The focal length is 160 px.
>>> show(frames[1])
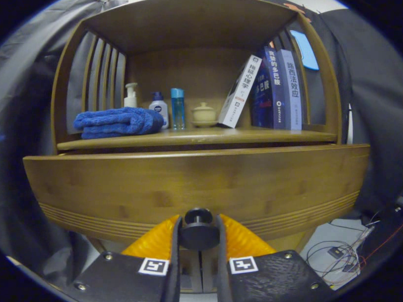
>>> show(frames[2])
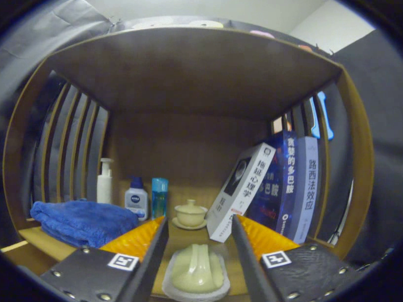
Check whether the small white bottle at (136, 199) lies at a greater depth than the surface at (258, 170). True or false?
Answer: true
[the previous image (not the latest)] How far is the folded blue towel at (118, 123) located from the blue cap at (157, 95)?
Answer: about 253 millimeters
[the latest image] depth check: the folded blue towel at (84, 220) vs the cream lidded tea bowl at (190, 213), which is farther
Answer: the cream lidded tea bowl
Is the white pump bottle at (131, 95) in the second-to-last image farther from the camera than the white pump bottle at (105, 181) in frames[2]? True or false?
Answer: true
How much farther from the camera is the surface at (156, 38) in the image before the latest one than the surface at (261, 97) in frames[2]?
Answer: 58 millimeters
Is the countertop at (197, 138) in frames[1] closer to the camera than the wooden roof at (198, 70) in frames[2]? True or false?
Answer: true
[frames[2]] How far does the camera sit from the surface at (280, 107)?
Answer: about 373 millimeters
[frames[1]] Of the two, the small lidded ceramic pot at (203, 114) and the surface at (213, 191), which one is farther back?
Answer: the small lidded ceramic pot at (203, 114)
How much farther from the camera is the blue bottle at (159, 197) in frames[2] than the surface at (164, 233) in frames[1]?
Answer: 260 millimeters
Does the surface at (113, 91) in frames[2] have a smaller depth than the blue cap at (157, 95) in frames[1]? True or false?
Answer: true
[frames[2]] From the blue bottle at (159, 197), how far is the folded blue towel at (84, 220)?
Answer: about 203 millimeters
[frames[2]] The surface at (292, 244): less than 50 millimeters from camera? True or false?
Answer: false
